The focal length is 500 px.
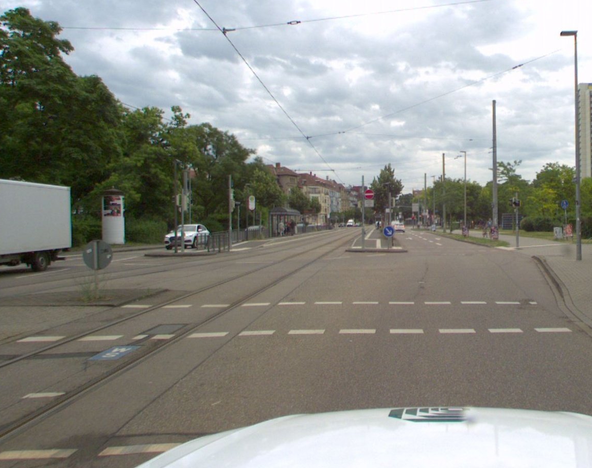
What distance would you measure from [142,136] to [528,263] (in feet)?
125

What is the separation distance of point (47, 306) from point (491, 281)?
9.79 meters

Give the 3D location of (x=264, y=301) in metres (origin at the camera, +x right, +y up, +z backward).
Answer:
(-0.49, -1.32, -10.38)

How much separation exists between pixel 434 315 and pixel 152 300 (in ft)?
19.8

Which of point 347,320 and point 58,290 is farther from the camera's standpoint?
point 58,290

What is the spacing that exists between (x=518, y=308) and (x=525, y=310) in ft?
1.48

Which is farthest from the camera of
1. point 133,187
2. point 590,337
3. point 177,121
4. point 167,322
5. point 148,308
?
point 177,121

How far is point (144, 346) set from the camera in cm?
713

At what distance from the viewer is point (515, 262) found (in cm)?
1896

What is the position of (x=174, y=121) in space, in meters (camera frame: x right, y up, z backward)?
(-10.30, 10.21, -49.50)

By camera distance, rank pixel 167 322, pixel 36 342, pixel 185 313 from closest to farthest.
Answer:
pixel 36 342, pixel 167 322, pixel 185 313

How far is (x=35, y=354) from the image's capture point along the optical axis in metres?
7.03

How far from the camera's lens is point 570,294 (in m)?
9.43

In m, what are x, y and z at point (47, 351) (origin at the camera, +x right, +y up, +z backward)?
(-2.87, -1.40, -7.11)

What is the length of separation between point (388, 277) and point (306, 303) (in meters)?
4.96

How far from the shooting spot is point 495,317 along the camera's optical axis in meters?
7.69

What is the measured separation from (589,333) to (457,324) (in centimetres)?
190

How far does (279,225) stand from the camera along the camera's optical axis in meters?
54.5

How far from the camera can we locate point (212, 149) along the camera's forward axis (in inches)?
2572

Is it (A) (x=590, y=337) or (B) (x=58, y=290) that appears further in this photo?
(B) (x=58, y=290)

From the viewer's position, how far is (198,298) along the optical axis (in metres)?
11.5

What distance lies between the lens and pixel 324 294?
11.1 metres

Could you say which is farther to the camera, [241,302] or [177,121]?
[177,121]
